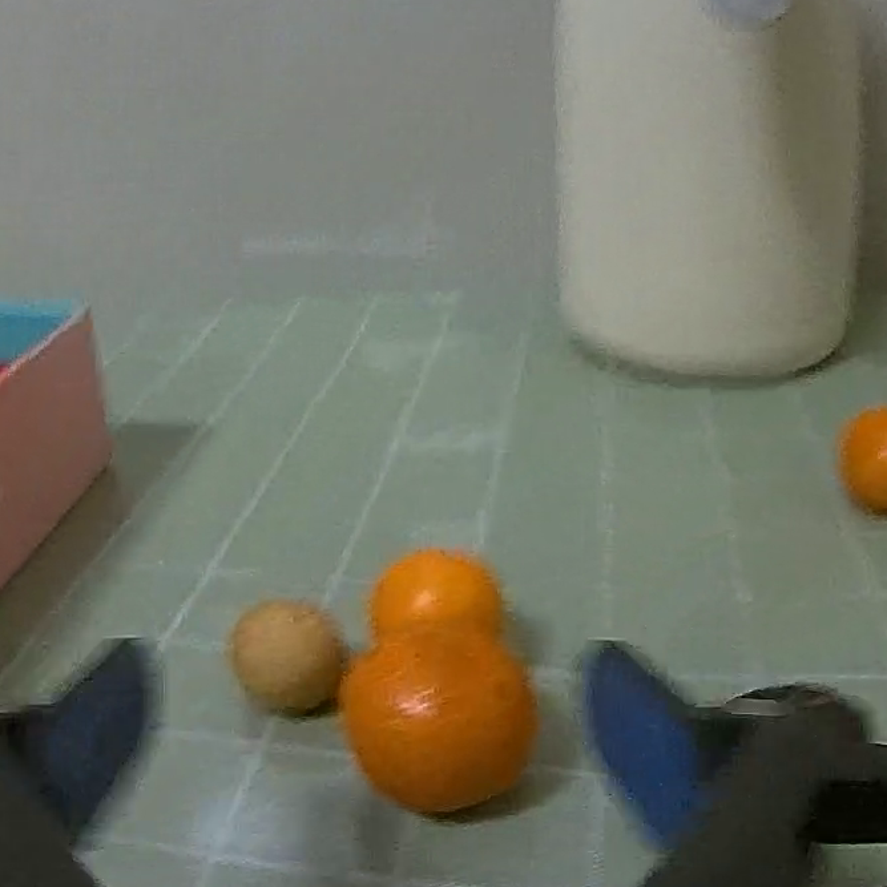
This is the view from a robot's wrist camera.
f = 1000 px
Any idea how wide the orange fruit seen at (x=439, y=717) is? Report lengths in millimeters. 36 millimetres.
Compare the depth of the orange fruit seen at (x=439, y=717) and the tan round fruit seen at (x=285, y=644). Which is farther? The tan round fruit.
